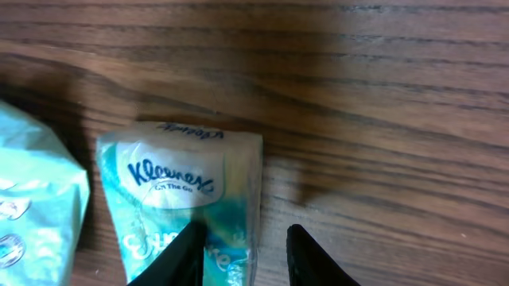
In the end effector's own frame, reaching the sachet @ (36, 207) takes a move of 9 cm left, 0 cm up and 1 cm forward.
Judging by the wrist camera, the tool tip reaches alignment with the Kleenex pack @ (171, 183) by moving up.
The Kleenex pack @ (171, 183) lies to the gripper's left.
